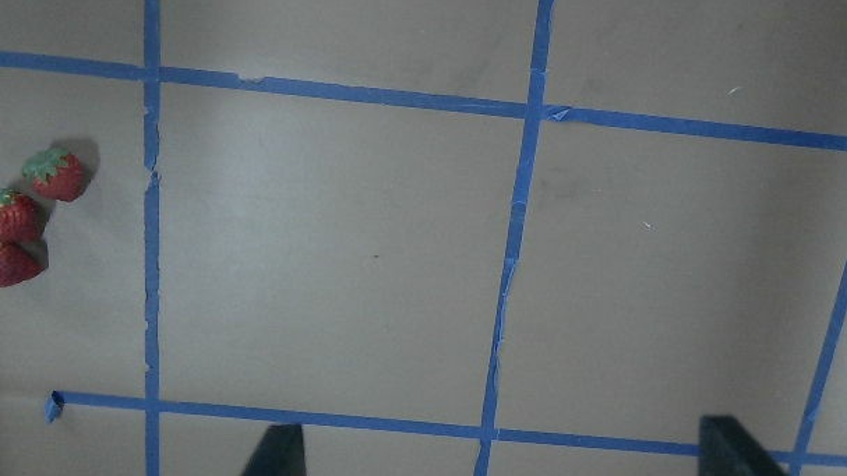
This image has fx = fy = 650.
- In order to align with the strawberry at x=53, y=172, should the arm translate left or right? Tell me briefly.
- Going by the photo, left.
- How far should I advance the hand so its fingertips are level with the strawberry at x=53, y=172 in metres? Round it. Answer in a sentence.
- That'd be 0.24 meters.
- How much up-down offset separates the strawberry at x=53, y=172 from the TCP's approach line in the tool frame in metres? Round it. Answer in a sentence.
- Go 0.05 meters up.
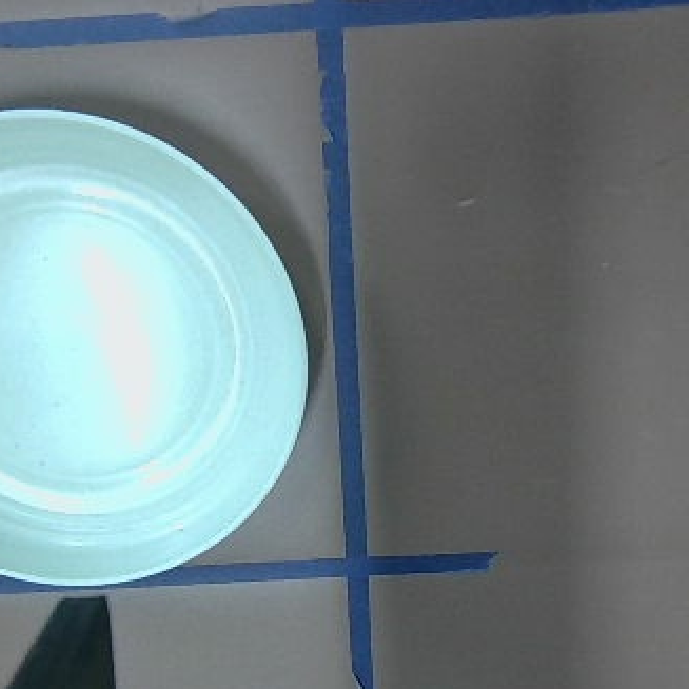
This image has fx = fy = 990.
- In order to align with the plate at x=53, y=329, should the arm translate left or right? Tell me briefly.
- Going by the photo, left.
- How far should I advance the hand so its fingertips are level with the plate at x=53, y=329 in metres? Round it. Answer in a sentence.
- That'd be 0.25 meters.
